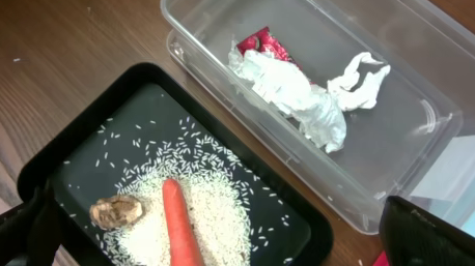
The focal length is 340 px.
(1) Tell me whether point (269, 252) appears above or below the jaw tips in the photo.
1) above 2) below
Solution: 2)
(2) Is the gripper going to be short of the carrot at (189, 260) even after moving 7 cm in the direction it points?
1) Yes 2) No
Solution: 1)
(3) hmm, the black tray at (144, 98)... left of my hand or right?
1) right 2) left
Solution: 2)
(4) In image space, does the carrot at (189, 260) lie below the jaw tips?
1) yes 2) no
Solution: 1)
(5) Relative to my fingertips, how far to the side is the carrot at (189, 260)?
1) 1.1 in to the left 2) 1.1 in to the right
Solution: 1)
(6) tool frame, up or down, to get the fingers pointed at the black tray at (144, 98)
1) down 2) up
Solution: 1)
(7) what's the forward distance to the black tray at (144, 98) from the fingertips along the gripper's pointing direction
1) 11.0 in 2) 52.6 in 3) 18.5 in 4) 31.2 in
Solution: 1)
